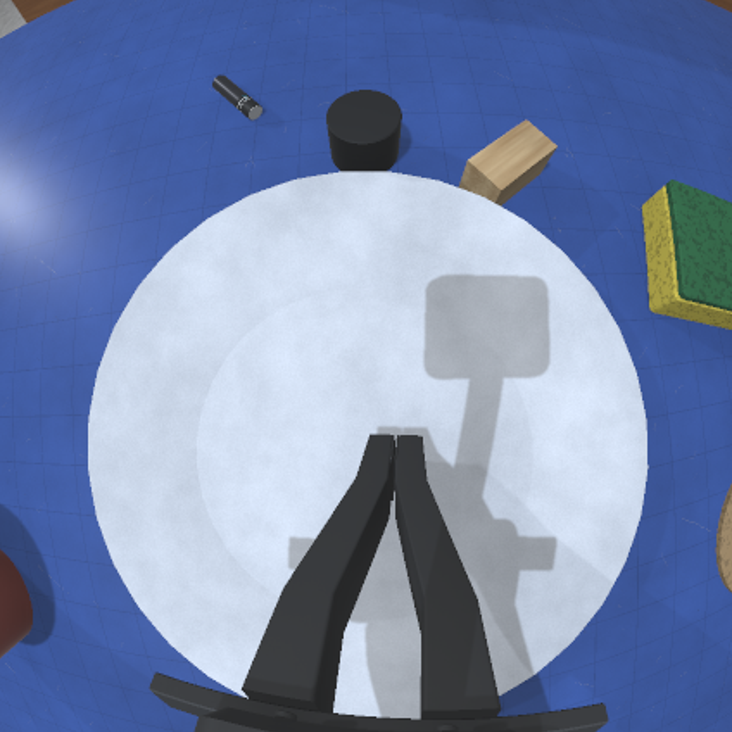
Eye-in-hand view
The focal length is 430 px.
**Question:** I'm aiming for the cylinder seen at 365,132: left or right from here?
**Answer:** Left.

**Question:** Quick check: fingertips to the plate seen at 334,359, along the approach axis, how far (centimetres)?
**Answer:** Around 2.9 centimetres.

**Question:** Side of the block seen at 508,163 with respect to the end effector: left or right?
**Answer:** Right.

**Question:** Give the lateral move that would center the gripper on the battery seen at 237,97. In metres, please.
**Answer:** 0.098 metres to the left.

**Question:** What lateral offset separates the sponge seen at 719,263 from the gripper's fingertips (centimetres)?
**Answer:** 16.8 centimetres to the right.

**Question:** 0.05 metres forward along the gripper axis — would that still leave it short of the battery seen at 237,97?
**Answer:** Yes.

